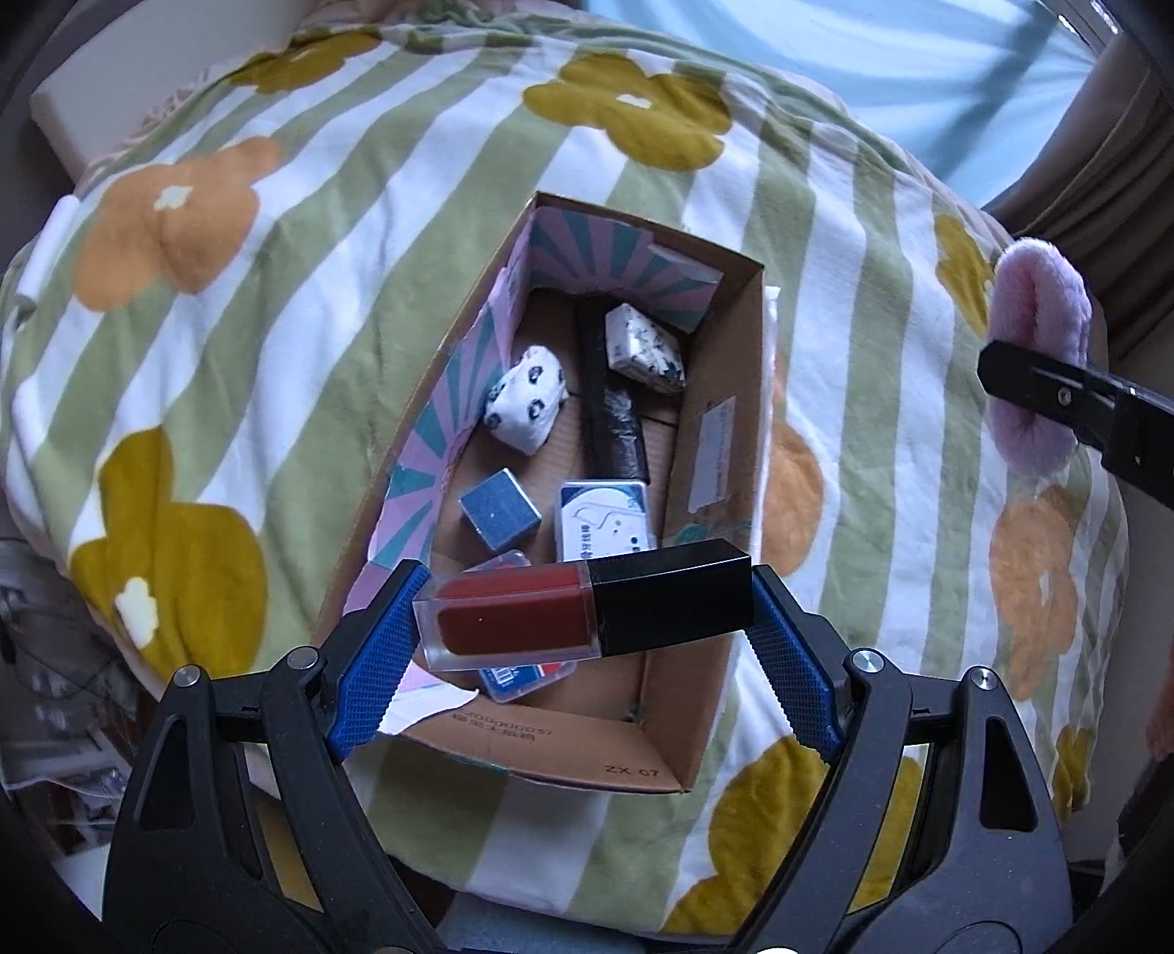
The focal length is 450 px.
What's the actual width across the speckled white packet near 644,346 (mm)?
71 millimetres.
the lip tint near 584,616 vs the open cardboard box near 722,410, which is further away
The open cardboard box.
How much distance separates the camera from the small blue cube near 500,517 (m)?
0.250 metres.
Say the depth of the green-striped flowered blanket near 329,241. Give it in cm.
31.7 centimetres.
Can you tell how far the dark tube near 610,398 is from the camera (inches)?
12.0 inches.
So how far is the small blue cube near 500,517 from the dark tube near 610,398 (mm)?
112 millimetres.
